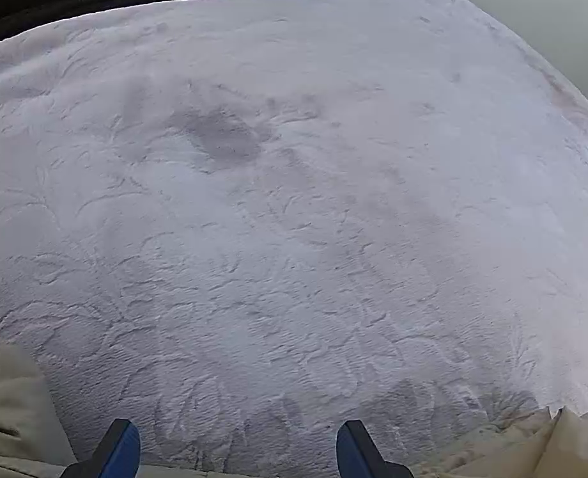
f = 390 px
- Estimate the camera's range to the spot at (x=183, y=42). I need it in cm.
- Close to 30 centimetres.
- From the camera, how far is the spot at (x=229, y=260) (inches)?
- Around 7 inches.
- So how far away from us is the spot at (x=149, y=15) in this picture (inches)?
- 13 inches.
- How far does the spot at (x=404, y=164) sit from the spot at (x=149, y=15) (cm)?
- About 28 centimetres apart.
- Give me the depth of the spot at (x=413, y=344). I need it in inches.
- 7 inches.
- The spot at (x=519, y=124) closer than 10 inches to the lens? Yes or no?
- No
